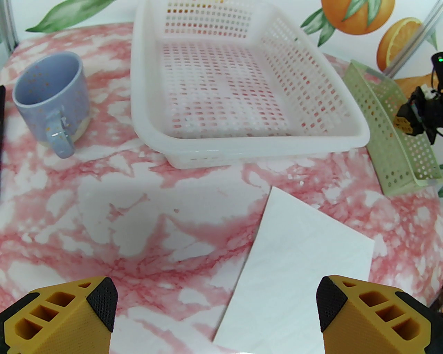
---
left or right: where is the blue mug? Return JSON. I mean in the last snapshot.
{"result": "left"}
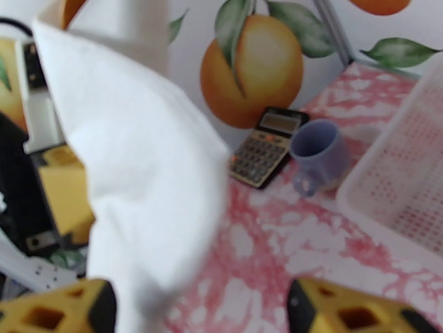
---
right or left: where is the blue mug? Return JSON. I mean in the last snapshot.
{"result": "right"}
